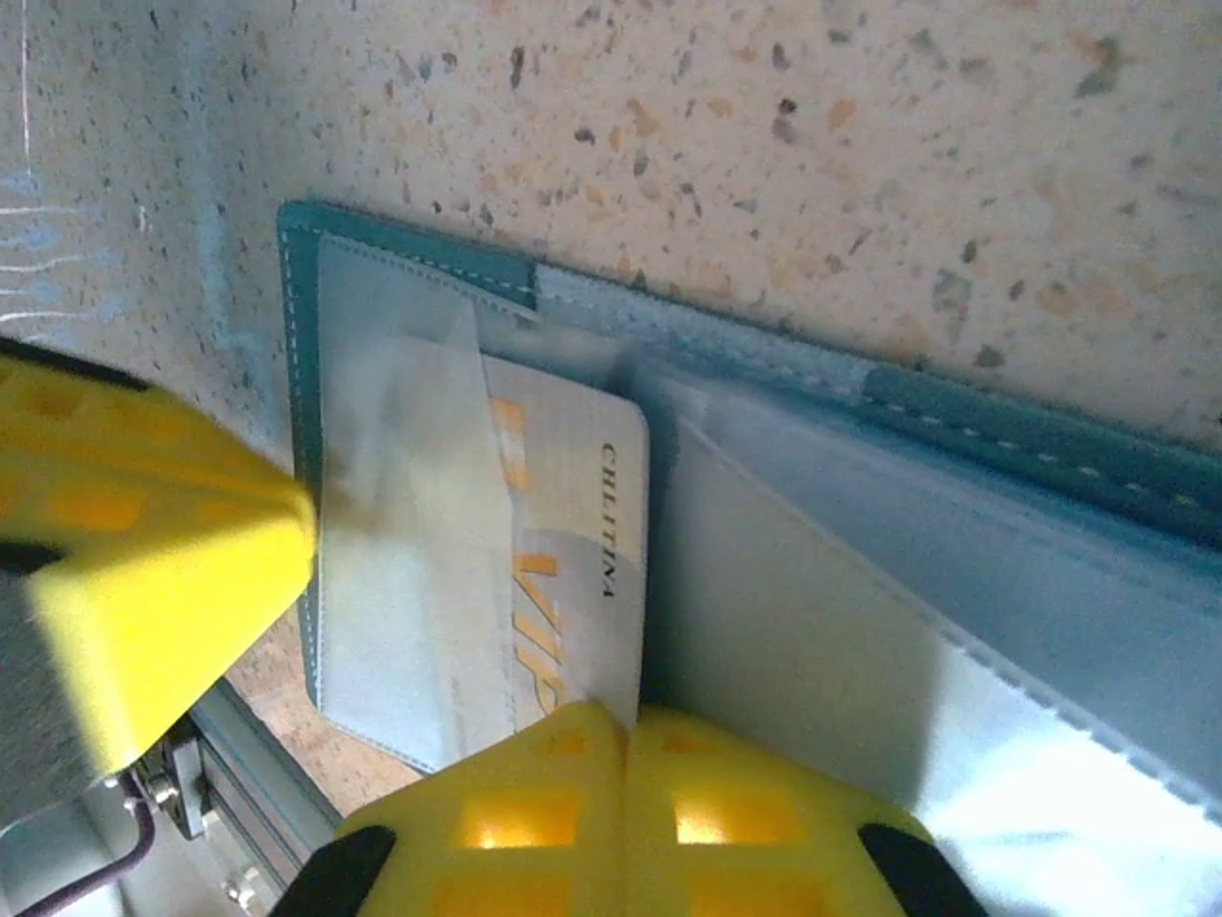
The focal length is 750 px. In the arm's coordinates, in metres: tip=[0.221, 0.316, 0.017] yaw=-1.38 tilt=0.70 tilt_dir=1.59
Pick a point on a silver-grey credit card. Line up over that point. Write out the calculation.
Silver-grey credit card: at (575, 516)
Where the gripper would land: (635, 734)
Offset right in the picture ≈ -0.009 m
Offset up in the picture ≈ 0.028 m
Picture right, in the arm's axes = (cos(yaw), sin(yaw)) = (cos(-1.38), sin(-1.38)) = (0.190, -0.982)
Picture up, in the arm's axes = (-sin(yaw), cos(yaw)) = (0.982, 0.190)
Move = offset right · picture right + offset up · picture up = -0.009 · (0.190, -0.982) + 0.028 · (0.982, 0.190) = (0.026, 0.014) m
Target = tip + move = (0.221, 0.316) + (0.026, 0.014) = (0.247, 0.330) m
Length of the move = √(0.026² + 0.014²) = 0.030 m
Lined up before moving (within 0.02 m)? 0.030 ≥ 0.02, so no
